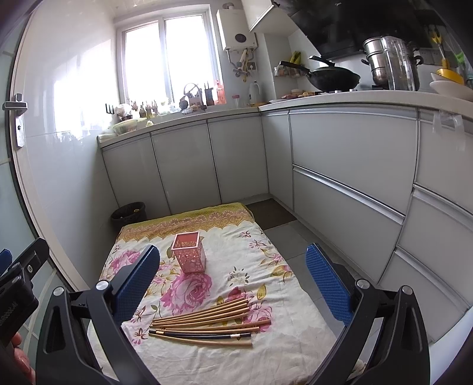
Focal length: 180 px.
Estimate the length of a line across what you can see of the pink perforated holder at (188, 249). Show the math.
Actual size ~ 12.3 cm
Edge pixels: (186, 232), (190, 273)
Size in pixels = sqrt((190 - 186)**2 + (273 - 232)**2) = 41 px
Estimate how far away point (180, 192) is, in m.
1.312
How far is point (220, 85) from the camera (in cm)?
161.9
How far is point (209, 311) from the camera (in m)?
0.368
